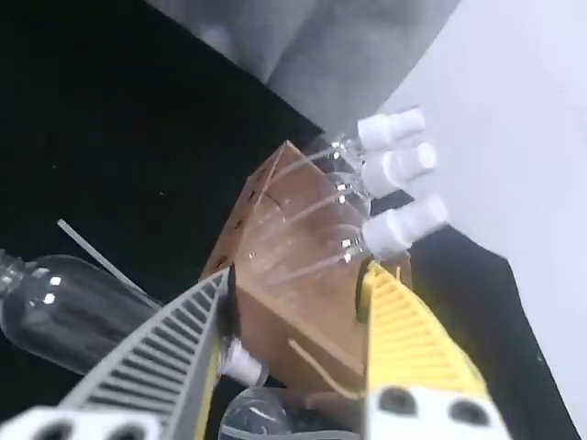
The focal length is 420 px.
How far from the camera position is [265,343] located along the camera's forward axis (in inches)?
9.32

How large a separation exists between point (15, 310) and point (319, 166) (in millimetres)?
202

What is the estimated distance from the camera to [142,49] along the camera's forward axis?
35.5 cm

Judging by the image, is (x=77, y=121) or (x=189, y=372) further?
(x=77, y=121)

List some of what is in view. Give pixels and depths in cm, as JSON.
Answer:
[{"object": "box", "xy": [293, 285], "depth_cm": 31.9}]

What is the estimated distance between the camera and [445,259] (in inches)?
21.32

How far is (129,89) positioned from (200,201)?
10.4cm

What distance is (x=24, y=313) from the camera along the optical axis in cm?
16.6

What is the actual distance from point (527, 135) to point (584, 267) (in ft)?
0.738

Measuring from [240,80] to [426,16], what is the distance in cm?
21.1

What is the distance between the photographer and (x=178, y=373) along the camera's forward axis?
0.288 feet

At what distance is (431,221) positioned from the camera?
20.5cm

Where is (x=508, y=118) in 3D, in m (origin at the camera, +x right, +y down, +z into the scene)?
(0.332, -0.143, 0.620)

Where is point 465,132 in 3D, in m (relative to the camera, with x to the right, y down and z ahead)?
(0.284, -0.130, 0.656)

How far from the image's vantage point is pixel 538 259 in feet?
2.211

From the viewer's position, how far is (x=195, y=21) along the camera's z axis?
0.408 metres

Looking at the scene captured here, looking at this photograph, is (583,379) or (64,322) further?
(583,379)

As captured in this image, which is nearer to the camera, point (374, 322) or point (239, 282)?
point (374, 322)
